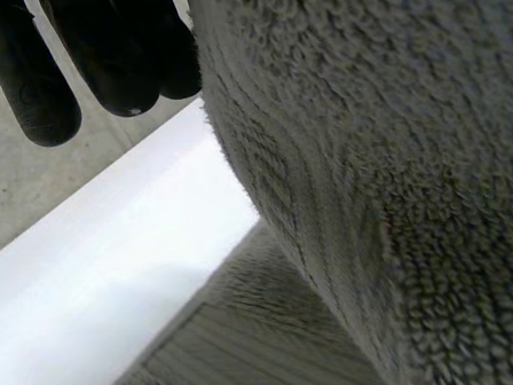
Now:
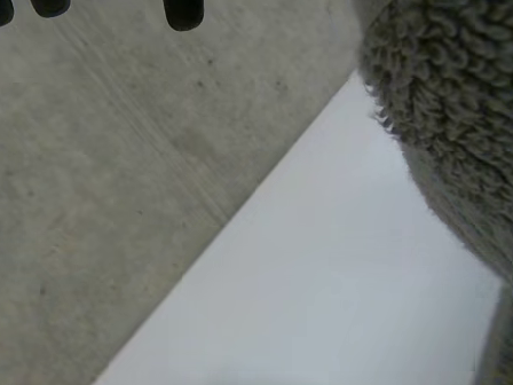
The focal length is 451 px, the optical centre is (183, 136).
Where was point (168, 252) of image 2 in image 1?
[66, 166]
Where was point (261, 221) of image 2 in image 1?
[156, 147]
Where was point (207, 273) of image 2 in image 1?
[97, 187]
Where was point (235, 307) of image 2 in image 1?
[106, 213]
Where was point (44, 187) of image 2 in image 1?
out of view
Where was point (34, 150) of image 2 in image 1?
out of view
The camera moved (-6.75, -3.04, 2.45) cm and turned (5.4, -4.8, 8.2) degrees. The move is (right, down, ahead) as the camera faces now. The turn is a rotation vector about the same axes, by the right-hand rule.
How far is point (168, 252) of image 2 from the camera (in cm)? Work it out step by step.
Match in image 1: (66, 166)
Lens distortion: small
With the camera's turn undone = (66, 166) rotated by (-5.4, 4.8, -8.2) degrees = (113, 222)
Parallax in x = 113 − 168 = -55 px
Pixels from centre = 113 − 183 = -70 px
Depth = (focal length × move right − pixels from centre × move ahead) ÷ parallax = (451 × (-6.75) − (-70) × 2.45) ÷ (-55) = (-3044.25 − (-171.5)) ÷ (-55) = -2872.75 ÷ (-55) = 52.2 cm
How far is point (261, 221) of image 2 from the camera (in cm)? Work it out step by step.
Match in image 1: (156, 147)
Lens distortion: small
With the camera's turn undone = (156, 147) rotated by (-5.4, 4.8, -8.2) degrees = (199, 191)
Parallax in x = 199 − 261 = -62 px
Pixels from centre = 199 − 183 = 16 px
Depth = (focal length × move right − pixels from centre × move ahead) ÷ parallax = (451 × (-6.75) − 16 × 2.45) ÷ (-62) = (-3044.25 − 39.2) ÷ (-62) = -3083.45 ÷ (-62) = 49.7 cm
